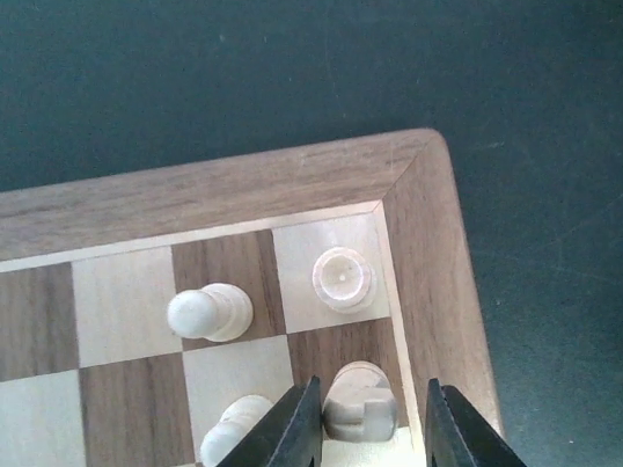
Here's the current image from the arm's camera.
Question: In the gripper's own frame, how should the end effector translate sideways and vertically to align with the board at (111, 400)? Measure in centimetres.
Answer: left by 7.4 / down by 2.0

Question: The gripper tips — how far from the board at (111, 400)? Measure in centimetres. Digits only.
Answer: 8.0

